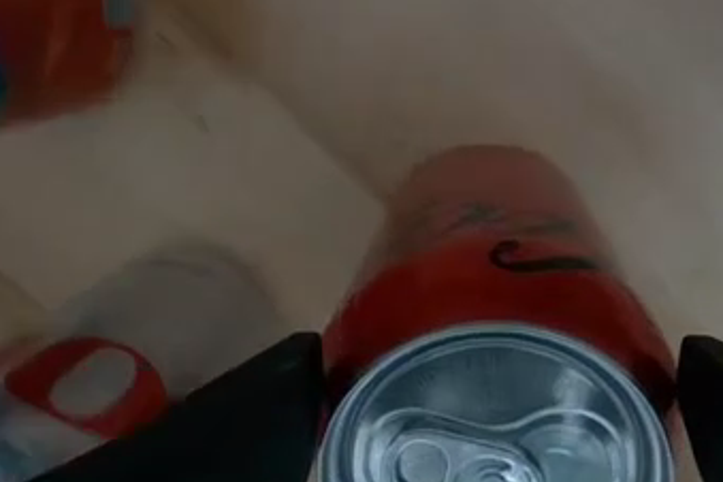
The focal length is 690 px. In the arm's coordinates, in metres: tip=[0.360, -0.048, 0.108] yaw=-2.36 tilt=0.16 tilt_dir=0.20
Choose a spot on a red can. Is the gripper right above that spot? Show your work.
Red can: pixel (487, 254)
Where the gripper would land: (510, 369)
Error right in the picture ≈ -0.005 m
Error up in the picture ≈ 0.018 m
Picture right, in the arm's axes = (cos(yaw), sin(yaw)) = (cos(-2.36), sin(-2.36)) = (-0.710, -0.704)
Picture up, in the arm's axes = (-sin(yaw), cos(yaw)) = (0.704, -0.710)
Move = error right * picture right + error up * picture up = -0.005 * (-0.710, -0.704) + 0.018 * (0.704, -0.710) = (0.016, -0.009) m
Target = tip + move = (0.360, -0.048) + (0.016, -0.009) = (0.376, -0.057) m
Distance to move = sqrt(0.016^2 + (-0.009)^2) = 0.018 m
Lined up (within 0.02 m)? 0.018 < 0.02, so yes
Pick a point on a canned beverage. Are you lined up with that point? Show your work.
Canned beverage: pixel (495, 466)
Where the gripper would land: (510, 369)
Error right in the picture ≈ -0.001 m
Error up in the picture ≈ -0.010 m
Picture right, in the arm's axes = (cos(yaw), sin(yaw)) = (cos(-2.36), sin(-2.36)) = (-0.710, -0.704)
Picture up, in the arm's axes = (-sin(yaw), cos(yaw)) = (0.704, -0.710)
Move = error right * picture right + error up * picture up = -0.001 * (-0.710, -0.704) + (-0.010) * (0.704, -0.710) = (-0.006, 0.008) m
Target = tip + move = (0.360, -0.048) + (-0.006, 0.008) = (0.354, -0.040) m
Distance to move = sqrt((-0.006)^2 + 0.008^2) = 0.010 m
Lined up (within 0.02 m)? 0.010 < 0.02, so yes
